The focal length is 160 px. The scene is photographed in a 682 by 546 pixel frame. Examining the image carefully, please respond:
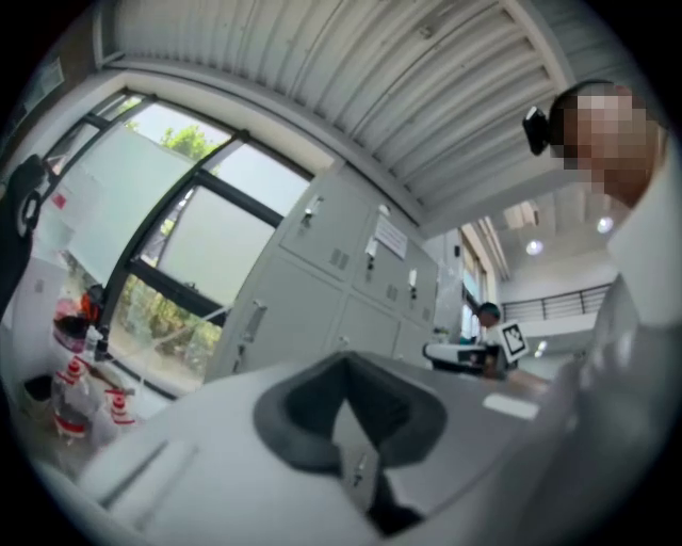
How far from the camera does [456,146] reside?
40.81 inches

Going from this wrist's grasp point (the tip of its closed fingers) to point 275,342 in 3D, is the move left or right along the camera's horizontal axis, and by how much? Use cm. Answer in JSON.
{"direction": "left", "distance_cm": 19.7}

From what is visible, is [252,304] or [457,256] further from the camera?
[457,256]

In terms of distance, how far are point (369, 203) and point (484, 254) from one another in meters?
5.723

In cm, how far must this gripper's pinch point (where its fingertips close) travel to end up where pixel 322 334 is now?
41.3

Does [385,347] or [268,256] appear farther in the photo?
[385,347]

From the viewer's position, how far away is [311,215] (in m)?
0.551

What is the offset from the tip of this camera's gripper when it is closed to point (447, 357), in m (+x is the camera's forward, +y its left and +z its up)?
(0.098, -0.155, -0.079)

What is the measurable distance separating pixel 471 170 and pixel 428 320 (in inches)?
60.84

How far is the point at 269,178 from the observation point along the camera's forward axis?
1.290 metres

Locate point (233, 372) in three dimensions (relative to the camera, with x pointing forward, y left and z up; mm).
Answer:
(335, 286, -262)

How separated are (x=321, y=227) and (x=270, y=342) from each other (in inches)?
16.45

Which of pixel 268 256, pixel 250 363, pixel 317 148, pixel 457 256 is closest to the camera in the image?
pixel 250 363

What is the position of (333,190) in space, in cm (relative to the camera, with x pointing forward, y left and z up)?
(64.1, 4.0, 35.6)

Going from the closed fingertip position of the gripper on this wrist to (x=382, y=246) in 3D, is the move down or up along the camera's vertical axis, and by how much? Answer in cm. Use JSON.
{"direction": "up", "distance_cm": 17.6}

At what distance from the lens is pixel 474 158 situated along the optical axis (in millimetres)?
1051

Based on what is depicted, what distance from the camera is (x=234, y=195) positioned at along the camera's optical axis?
105.2cm

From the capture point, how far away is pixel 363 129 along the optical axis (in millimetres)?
1221

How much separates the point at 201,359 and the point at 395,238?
1465mm

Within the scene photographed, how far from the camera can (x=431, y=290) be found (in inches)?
34.65

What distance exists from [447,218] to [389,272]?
53.17 inches

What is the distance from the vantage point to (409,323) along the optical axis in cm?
72.1

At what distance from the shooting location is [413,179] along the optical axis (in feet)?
5.018

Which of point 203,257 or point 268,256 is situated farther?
point 203,257

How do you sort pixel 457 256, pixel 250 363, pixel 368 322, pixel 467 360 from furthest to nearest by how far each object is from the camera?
1. pixel 457 256
2. pixel 368 322
3. pixel 250 363
4. pixel 467 360

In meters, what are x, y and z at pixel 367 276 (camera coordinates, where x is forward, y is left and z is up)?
(0.637, -0.099, -0.013)

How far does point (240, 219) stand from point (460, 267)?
10.652 ft
